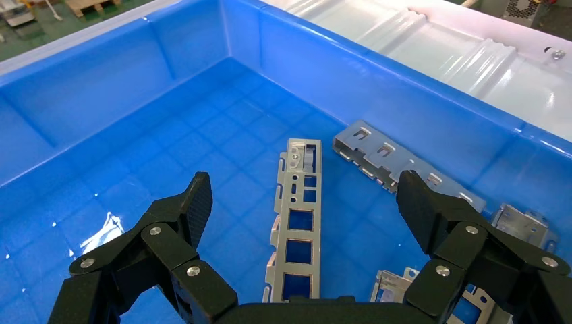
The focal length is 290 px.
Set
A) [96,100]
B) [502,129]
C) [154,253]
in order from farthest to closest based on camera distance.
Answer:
[96,100]
[502,129]
[154,253]

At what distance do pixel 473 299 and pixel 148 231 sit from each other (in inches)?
7.17

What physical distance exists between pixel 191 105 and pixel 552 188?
0.287 metres

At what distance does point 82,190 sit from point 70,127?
59 millimetres

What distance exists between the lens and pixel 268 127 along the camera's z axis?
0.882ft

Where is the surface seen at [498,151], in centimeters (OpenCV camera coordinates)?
(13.6, -0.9, 18.7)

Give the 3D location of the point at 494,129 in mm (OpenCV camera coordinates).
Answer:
(130, -22, 182)

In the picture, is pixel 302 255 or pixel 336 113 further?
pixel 336 113

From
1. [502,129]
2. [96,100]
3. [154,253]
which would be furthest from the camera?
[96,100]

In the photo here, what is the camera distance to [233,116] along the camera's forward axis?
277 mm

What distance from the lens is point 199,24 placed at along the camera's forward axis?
0.925ft

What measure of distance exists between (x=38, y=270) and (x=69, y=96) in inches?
5.26

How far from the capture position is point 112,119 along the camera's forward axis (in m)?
0.274

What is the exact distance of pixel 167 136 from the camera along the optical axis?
0.265 meters

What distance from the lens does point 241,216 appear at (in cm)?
21.8

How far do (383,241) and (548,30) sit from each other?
111.7cm

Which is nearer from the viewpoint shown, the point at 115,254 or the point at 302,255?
the point at 115,254

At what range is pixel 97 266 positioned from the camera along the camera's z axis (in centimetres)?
9.0

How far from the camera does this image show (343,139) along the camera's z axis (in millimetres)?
236

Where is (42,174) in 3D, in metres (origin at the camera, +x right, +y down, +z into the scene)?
(-0.205, 0.008, 0.245)

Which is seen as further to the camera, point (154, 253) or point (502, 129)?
point (502, 129)

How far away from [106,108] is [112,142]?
0.032 metres

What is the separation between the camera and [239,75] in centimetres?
31.1
